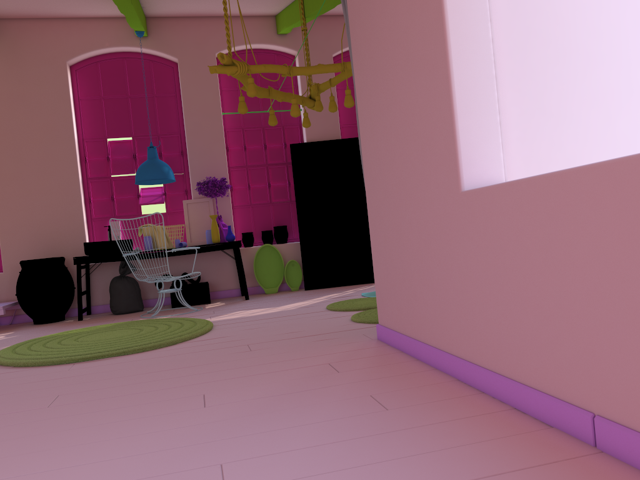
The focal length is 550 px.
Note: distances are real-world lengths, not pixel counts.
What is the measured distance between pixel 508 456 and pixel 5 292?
24.6 ft

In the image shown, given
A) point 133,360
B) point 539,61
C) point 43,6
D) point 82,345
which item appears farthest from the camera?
point 43,6

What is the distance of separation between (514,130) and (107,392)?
2662mm

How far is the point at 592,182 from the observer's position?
1732mm

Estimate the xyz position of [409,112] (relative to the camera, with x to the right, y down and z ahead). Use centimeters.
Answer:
(49, -74, 305)

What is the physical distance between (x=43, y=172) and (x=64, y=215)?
0.65 metres

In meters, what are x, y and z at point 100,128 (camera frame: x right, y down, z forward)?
(-3.17, -1.70, 7.99)

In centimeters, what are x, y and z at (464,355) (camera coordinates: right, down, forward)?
(71, 53, 271)

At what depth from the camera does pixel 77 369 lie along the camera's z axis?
401cm

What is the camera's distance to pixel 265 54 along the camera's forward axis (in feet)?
28.0

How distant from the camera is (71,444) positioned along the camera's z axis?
2.39m

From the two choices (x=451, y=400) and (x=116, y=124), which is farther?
(x=116, y=124)

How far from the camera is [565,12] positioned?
279 centimetres

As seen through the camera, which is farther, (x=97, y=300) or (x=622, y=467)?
(x=97, y=300)

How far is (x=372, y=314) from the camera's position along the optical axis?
4.94 metres

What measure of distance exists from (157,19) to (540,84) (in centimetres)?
669

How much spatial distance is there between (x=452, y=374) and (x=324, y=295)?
4.42m

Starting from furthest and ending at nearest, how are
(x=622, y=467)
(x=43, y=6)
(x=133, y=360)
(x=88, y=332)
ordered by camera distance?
1. (x=43, y=6)
2. (x=88, y=332)
3. (x=133, y=360)
4. (x=622, y=467)

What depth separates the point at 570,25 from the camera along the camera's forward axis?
279 centimetres

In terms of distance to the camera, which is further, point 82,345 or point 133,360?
point 82,345

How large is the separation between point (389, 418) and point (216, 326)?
3352 mm

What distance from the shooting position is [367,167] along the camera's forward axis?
384cm

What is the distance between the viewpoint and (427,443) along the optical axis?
79.1 inches
